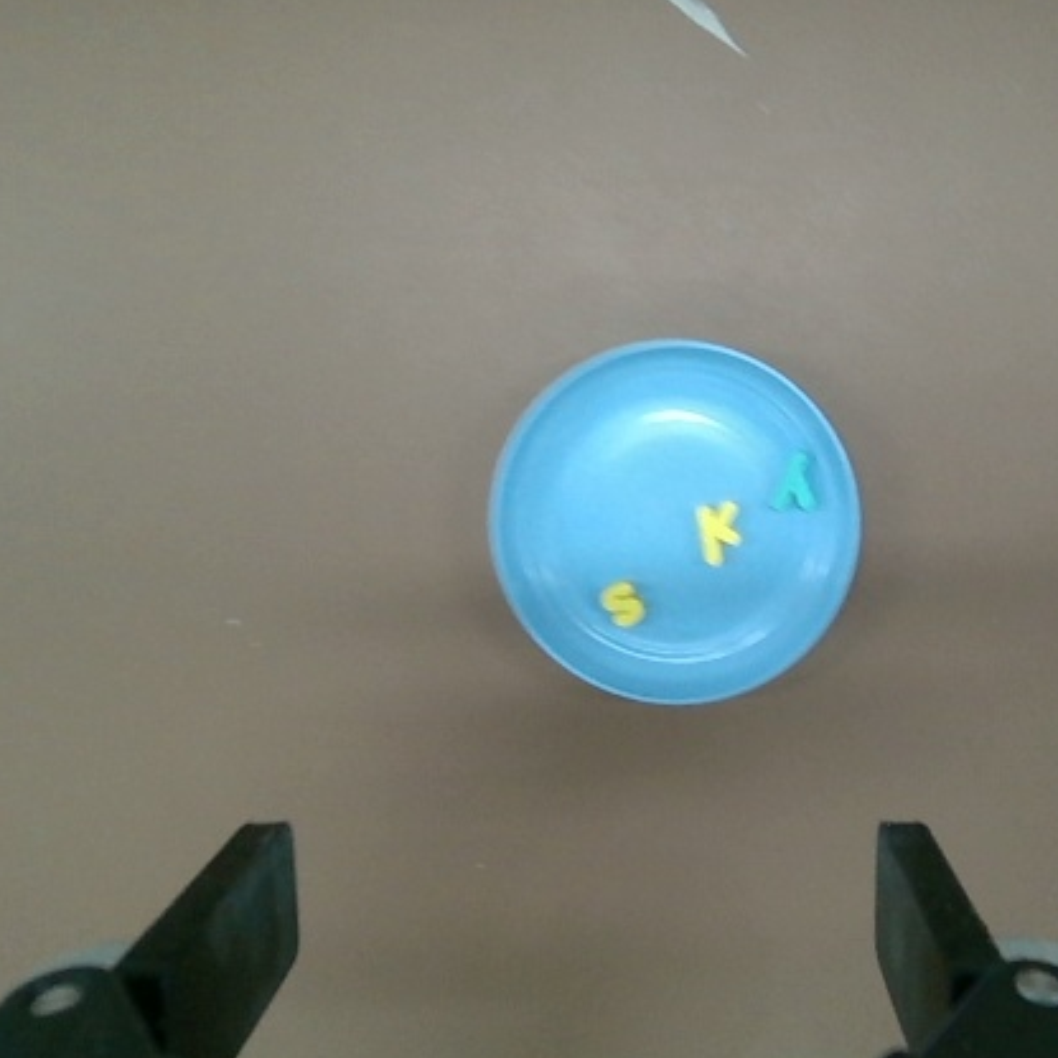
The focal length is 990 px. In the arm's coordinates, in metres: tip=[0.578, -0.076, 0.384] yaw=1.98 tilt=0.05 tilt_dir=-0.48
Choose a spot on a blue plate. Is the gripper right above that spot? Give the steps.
Blue plate: pixel (675, 492)
Where the gripper would land: (661, 500)
Offset right in the image ~ 0.007 m
Offset up in the image ~ 0.004 m
Image right, in the arm's axes = (cos(yaw), sin(yaw)) = (cos(1.98), sin(1.98)) = (-0.398, 0.917)
Image up, in the arm's axes = (-sin(yaw), cos(yaw)) = (-0.917, -0.398)
Move = offset right * image right + offset up * image up = 0.007 * (-0.398, 0.917) + 0.004 * (-0.917, -0.398) = (-0.006, 0.005) m
New position = tip + move = (0.578, -0.076) + (-0.006, 0.005) = (0.572, -0.071) m
Length of the move = sqrt((-0.006)**2 + 0.005**2) = 0.008 m
Lined up (within 0.02 m)? 0.008 < 0.02, so yes
